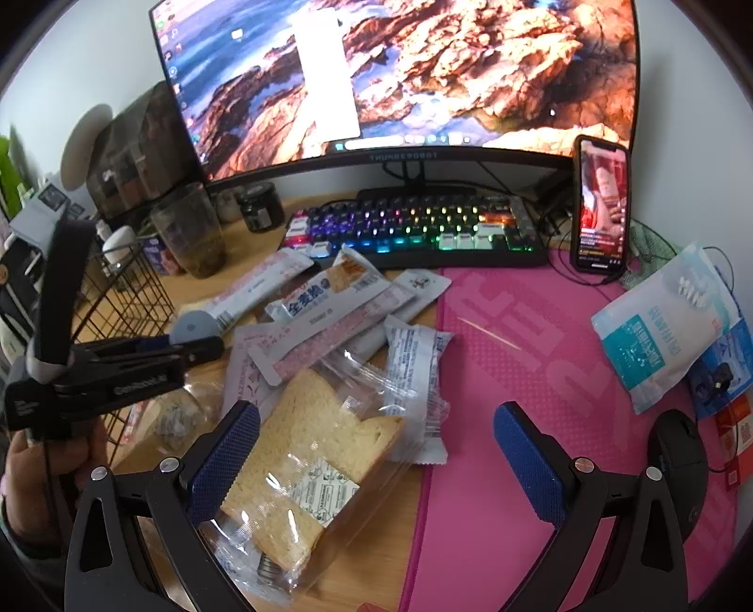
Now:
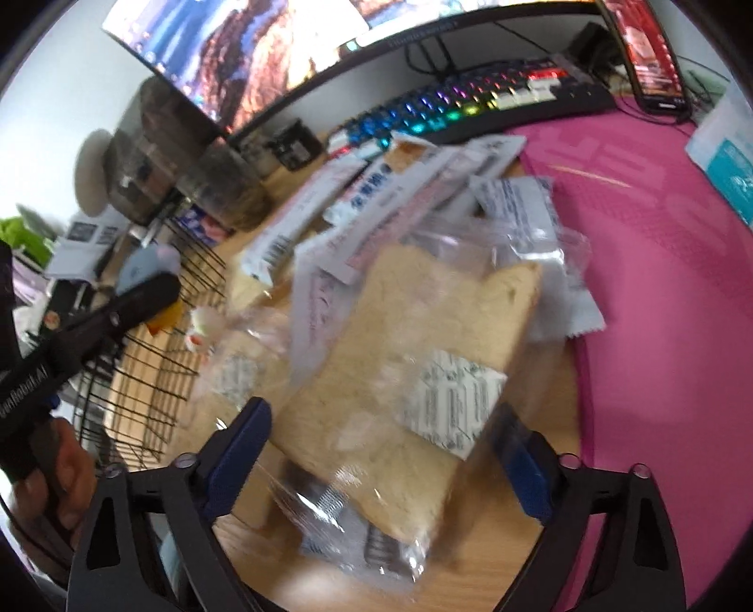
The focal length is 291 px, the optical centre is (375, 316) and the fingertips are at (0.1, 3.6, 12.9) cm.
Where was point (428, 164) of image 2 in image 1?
[359, 293]
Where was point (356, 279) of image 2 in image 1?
[277, 383]
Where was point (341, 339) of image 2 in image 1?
[259, 432]
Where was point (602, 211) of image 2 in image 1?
[484, 369]
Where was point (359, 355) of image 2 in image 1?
[270, 447]
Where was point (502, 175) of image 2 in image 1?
[415, 317]
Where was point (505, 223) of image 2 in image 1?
[395, 374]
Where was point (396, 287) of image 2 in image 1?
[303, 407]
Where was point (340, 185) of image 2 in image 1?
[286, 279]
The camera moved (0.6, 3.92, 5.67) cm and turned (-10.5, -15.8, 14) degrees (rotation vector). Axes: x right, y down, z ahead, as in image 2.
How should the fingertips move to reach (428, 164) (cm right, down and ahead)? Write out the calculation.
Match in image 1: (359, 293)
Lens distortion: too large to triangulate
Depth by eye ≈ 18.8 cm
Right of the camera ≈ 3.8 cm
Down from the camera ≈ -11.0 cm
Offset = (right, down, depth) - fingertips = (3.8, -11.0, 18.8) - (0.1, 3.6, 12.9) = (3.7, -14.6, 5.9) cm
Would closing now pinch that exact spot? no
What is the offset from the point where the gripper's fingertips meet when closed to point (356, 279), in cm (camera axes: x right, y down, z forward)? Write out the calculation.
Match in image 1: (277, 383)
Lens distortion: too large to triangulate
Depth by eye ≈ 15.6 cm
Right of the camera = (x - centre x) · depth / focal length = (356 - 375) · 15.6 / 291 = -1.0 cm
Down from the camera = (y - centre y) · depth / focal length = (279 - 316) · 15.6 / 291 = -2.0 cm
Offset = (right, down, depth) - fingertips = (-1.0, -2.0, 15.6) - (0.1, 3.6, 12.9) = (-1.1, -5.6, 2.7) cm
Would closing now pinch that exact spot? no
